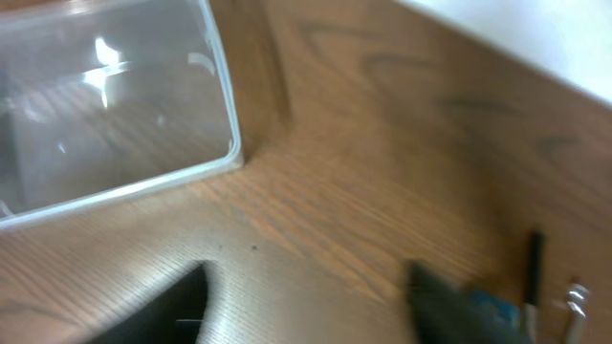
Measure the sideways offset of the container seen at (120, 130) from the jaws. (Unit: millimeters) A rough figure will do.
Probably 220 mm left.
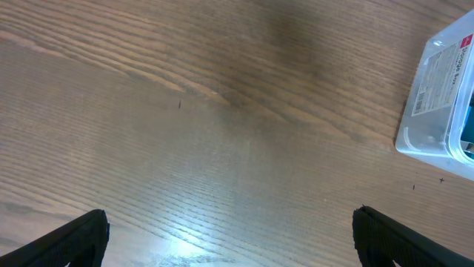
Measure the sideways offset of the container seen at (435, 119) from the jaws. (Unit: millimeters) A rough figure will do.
Probably 201 mm right.
